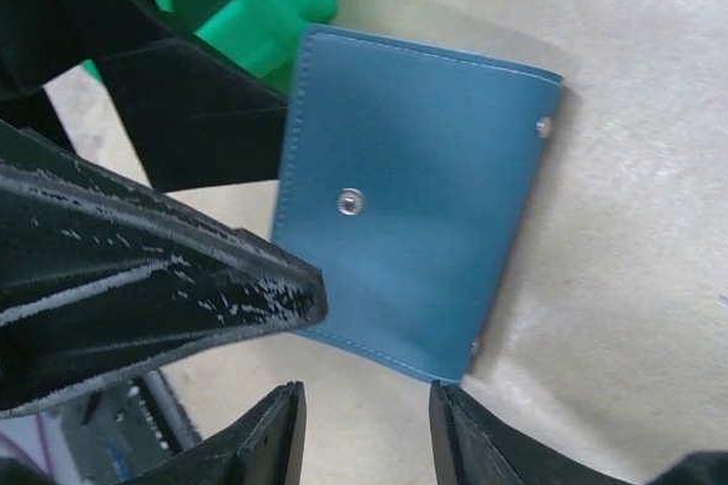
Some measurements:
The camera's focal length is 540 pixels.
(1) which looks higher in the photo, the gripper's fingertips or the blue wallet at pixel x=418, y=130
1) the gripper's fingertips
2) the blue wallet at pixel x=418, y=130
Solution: 2) the blue wallet at pixel x=418, y=130
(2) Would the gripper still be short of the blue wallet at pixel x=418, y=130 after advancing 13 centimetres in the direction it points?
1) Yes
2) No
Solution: 2) No
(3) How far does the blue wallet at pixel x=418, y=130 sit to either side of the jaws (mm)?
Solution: Right 15 millimetres
